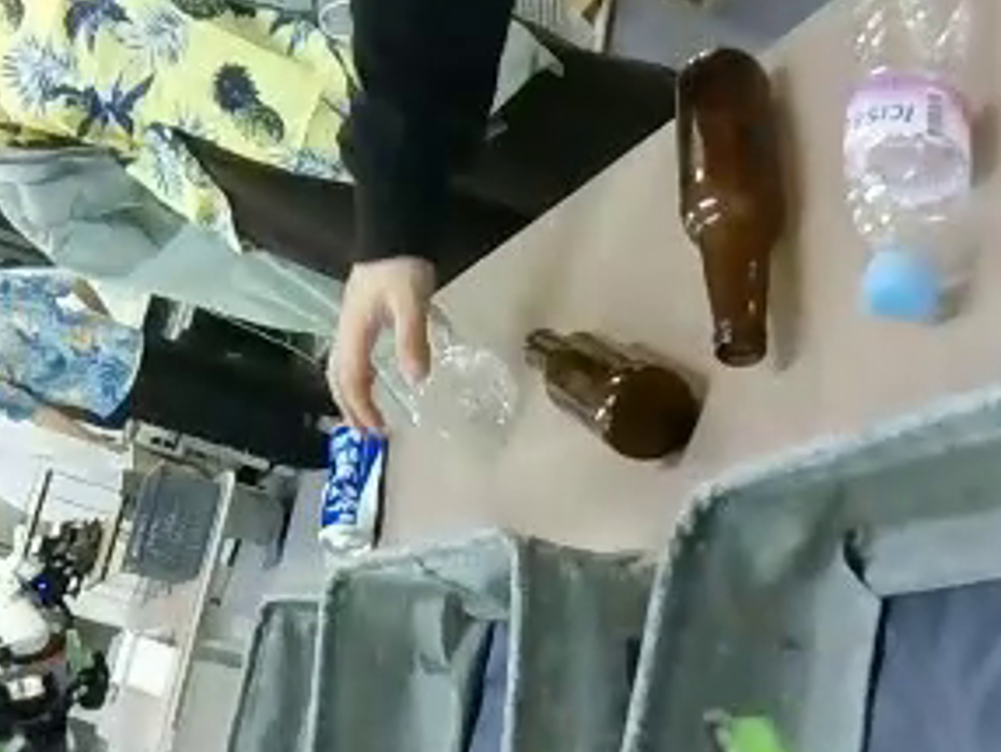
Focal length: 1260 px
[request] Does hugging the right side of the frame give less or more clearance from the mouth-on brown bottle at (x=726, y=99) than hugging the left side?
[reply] less
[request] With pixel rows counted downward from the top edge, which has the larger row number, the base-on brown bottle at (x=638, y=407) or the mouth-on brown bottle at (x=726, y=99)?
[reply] the base-on brown bottle
